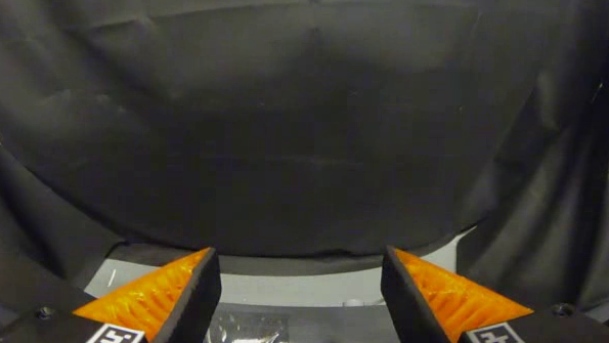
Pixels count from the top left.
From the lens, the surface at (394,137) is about 70.0 cm away.
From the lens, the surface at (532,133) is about 76.8 cm away.
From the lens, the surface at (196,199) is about 82.0 cm away.
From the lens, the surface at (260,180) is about 77.7 cm away.
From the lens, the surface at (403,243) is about 104.4 cm away.
